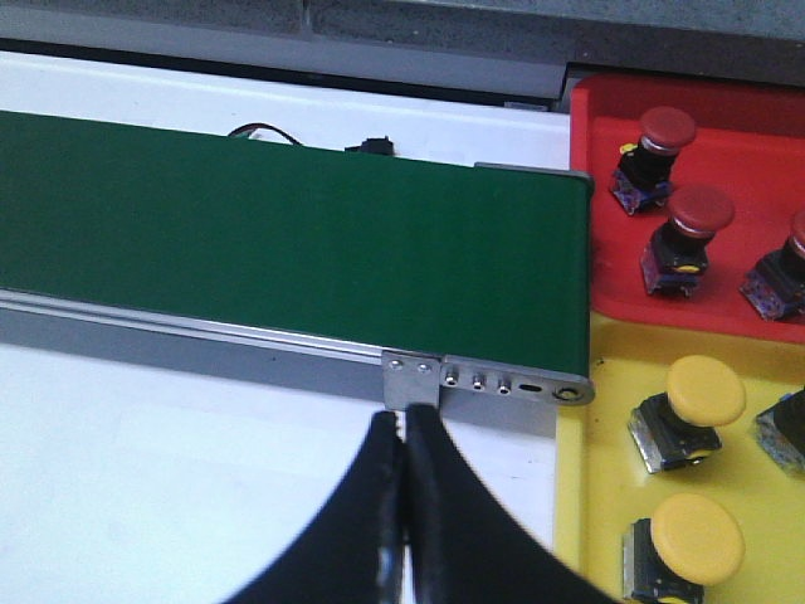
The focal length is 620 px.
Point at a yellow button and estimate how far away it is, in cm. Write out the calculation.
Location: (697, 537)
Endpoints: (668, 567), (725, 510)
Span in pixels = sqrt((725 - 668)**2 + (567 - 510)**2) = 81 px
Physical span ~ 3.6 cm
Distance = focal length * physical span / span in pixels = 620 * 3.6 / 81 = 27.6 cm
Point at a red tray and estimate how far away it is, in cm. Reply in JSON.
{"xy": [747, 150], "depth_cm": 51.8}
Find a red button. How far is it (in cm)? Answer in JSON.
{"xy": [667, 126], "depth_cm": 42.1}
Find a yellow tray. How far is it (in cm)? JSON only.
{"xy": [605, 487], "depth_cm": 35.3}
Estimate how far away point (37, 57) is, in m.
0.611
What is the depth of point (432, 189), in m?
0.401
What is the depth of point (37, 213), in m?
0.393
